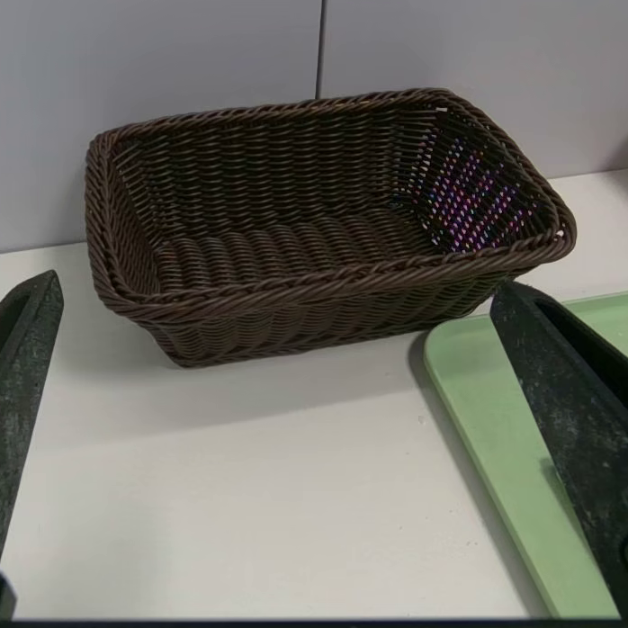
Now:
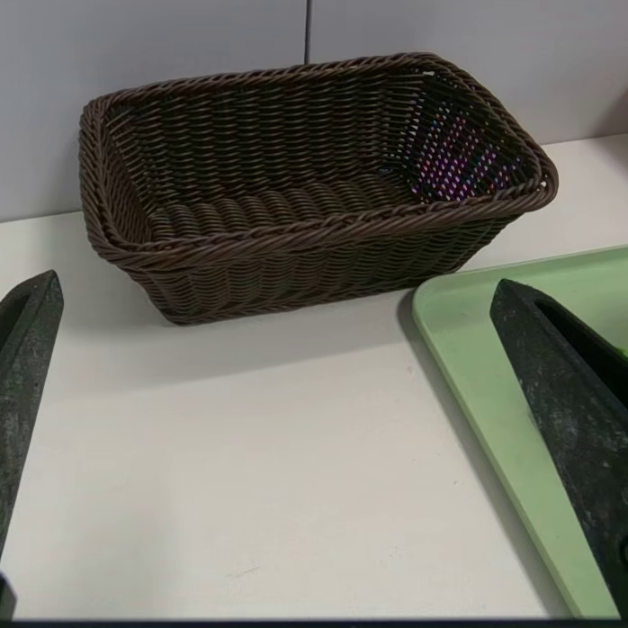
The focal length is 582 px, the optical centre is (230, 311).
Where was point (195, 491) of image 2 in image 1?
[202, 549]
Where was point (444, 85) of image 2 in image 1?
[458, 122]
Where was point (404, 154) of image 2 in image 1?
[415, 189]
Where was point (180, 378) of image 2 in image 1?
[186, 425]
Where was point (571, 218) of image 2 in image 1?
[585, 257]
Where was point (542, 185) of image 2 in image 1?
[560, 235]
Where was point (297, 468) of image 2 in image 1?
[306, 525]
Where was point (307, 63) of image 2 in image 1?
[318, 96]
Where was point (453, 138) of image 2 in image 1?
[467, 176]
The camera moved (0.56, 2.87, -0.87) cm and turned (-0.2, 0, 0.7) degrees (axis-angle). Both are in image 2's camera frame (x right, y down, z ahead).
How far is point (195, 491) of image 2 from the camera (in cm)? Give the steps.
Match in image 1: (202, 549)
Lens distortion: small
Without the rotation = (202, 549) rotated by (0.2, 0, -0.7) degrees = (205, 547)
Parallax in y = 547 - 491 = 56 px
Pixels from centre = 547 - 311 = 236 px
Depth = (focal length * move down - pixels from centre * move ahead) / parallax = (582 * 2.87 - 236 * (-0.87)) / 56 = (1670.34 - (-205.32)) / 56 = 1875.66 / 56 = 33.5 cm
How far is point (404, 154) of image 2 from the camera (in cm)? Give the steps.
Match in image 1: (415, 189)
Lens distortion: small
Without the rotation = (415, 189) rotated by (0.2, 0, -0.7) degrees = (414, 185)
Parallax in y = 185 - 154 = 31 px
Pixels from centre = 185 - 311 = -126 px
Depth = (focal length * move down - pixels from centre * move ahead) / parallax = (582 * 2.87 - (-126) * (-0.87)) / 31 = (1670.34 - 109.62) / 31 = 1560.72 / 31 = 50.3 cm
